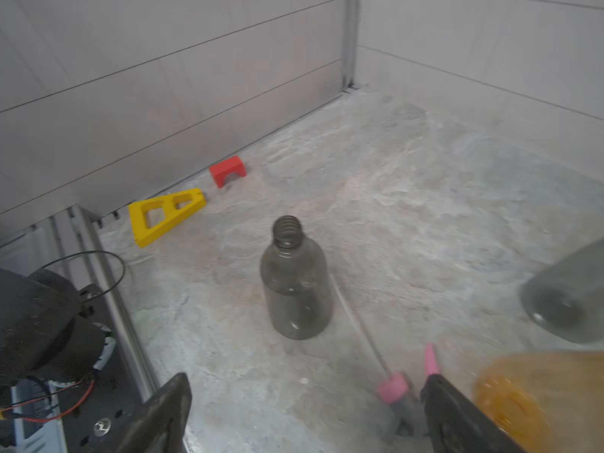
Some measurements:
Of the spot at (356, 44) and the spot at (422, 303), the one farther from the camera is the spot at (356, 44).
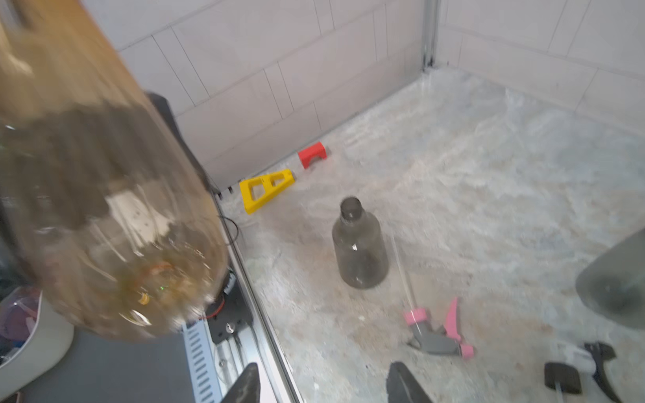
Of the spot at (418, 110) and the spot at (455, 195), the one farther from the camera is the spot at (418, 110).
